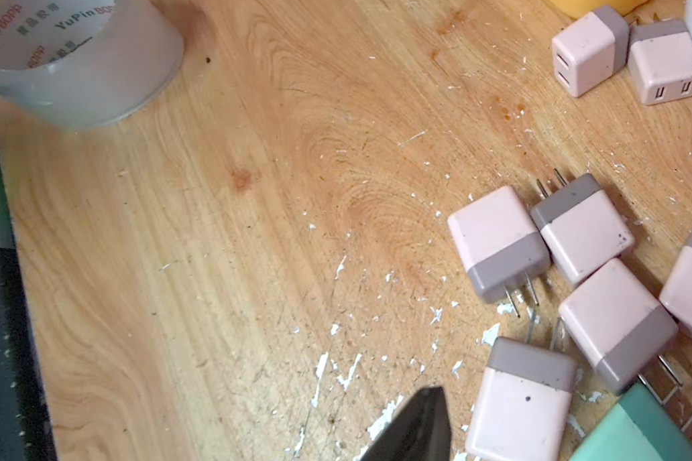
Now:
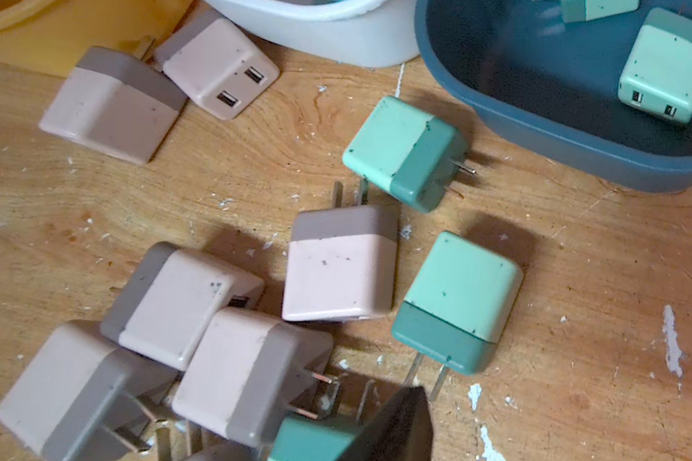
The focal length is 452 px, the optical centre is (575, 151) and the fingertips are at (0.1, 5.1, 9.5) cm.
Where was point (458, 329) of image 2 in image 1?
out of view
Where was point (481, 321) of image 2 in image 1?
out of view
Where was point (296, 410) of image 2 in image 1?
[640, 381]
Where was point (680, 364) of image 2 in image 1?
out of view
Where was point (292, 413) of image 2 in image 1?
[640, 379]
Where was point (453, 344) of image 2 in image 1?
out of view
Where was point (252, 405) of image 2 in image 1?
[626, 356]
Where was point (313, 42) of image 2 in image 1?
out of view
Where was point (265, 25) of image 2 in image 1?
out of view
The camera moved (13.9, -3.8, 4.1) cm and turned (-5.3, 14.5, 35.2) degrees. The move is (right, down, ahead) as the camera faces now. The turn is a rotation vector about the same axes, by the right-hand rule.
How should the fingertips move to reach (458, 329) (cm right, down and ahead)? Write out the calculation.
Same point in image 1: out of view, so can't triangulate
Estimated depth ≈ 18.7 cm
Right of the camera ≈ -4.8 cm
Down from the camera ≈ 6.9 cm
From the fingertips = (right, down, depth) − fingertips = (-4.8, 6.9, 18.7) − (0.1, 5.1, 9.5) = (-4.9, 1.8, 9.2) cm
Between the fingers? no
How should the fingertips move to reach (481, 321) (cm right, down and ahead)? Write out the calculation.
Same point in image 1: out of view, so can't triangulate
Estimated depth ≈ 18.7 cm
Right of the camera ≈ -3.9 cm
Down from the camera ≈ 6.6 cm
From the fingertips = (right, down, depth) − fingertips = (-3.9, 6.6, 18.7) − (0.1, 5.1, 9.5) = (-4.0, 1.5, 9.2) cm
Between the fingers? no
